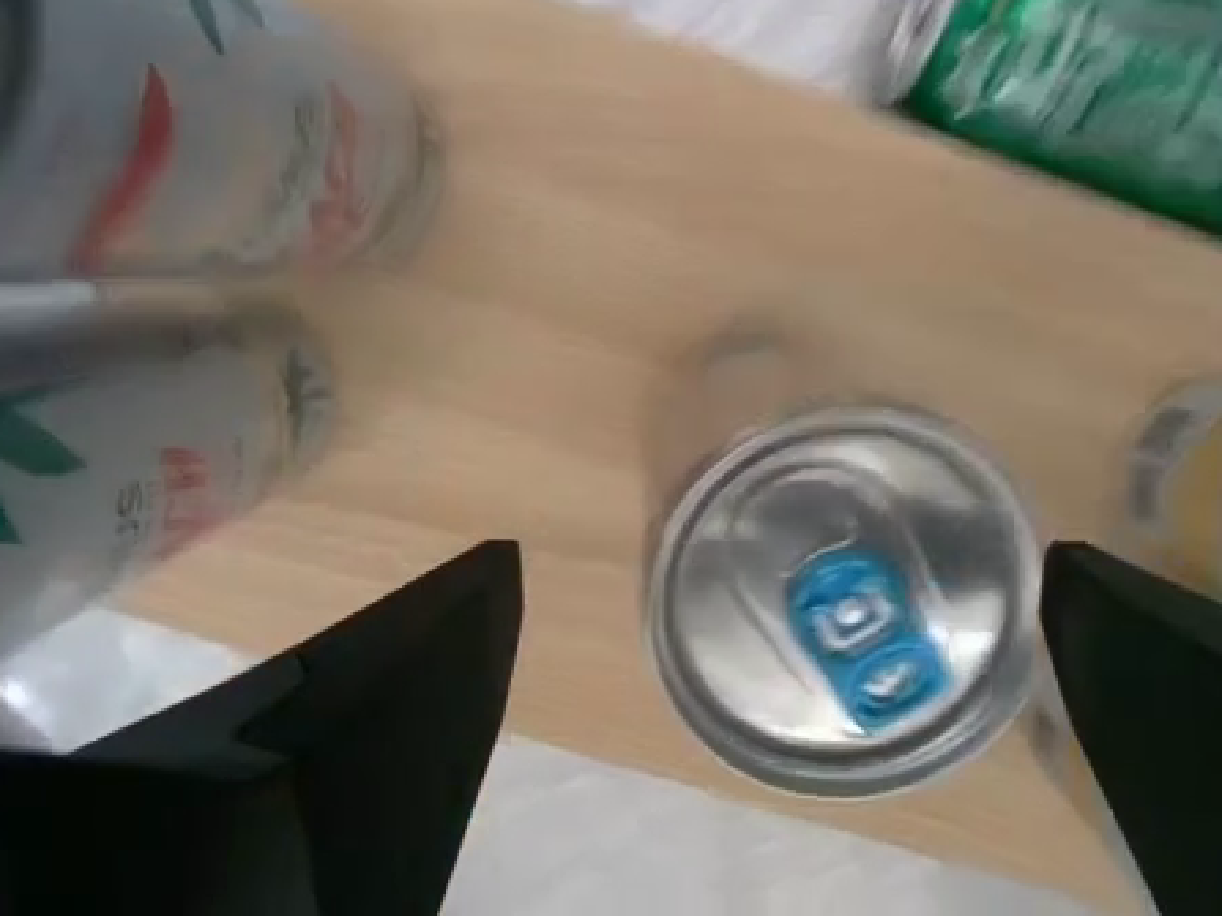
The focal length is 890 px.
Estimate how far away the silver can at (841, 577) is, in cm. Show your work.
True size ~ 5.2 cm
Edge pixels: (829, 797), (852, 398)
Size in pixels = sqrt((852 - 829)**2 + (797 - 398)**2) = 400 px
Depth = focal length * true size / size in pixels = 890 * 5.2 / 400 = 11.6 cm
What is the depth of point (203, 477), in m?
0.164
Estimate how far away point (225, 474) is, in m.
0.173
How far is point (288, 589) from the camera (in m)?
0.244
